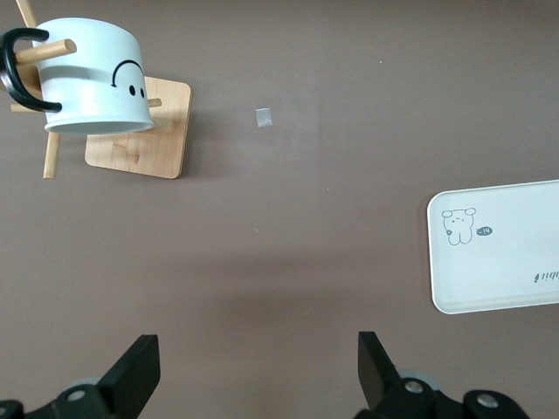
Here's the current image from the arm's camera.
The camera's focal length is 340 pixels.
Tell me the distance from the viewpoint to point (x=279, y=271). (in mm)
594 millimetres

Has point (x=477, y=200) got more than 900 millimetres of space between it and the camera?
No

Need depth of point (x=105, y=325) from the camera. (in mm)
600 millimetres

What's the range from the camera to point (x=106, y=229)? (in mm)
585 millimetres

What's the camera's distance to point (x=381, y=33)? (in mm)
559 millimetres

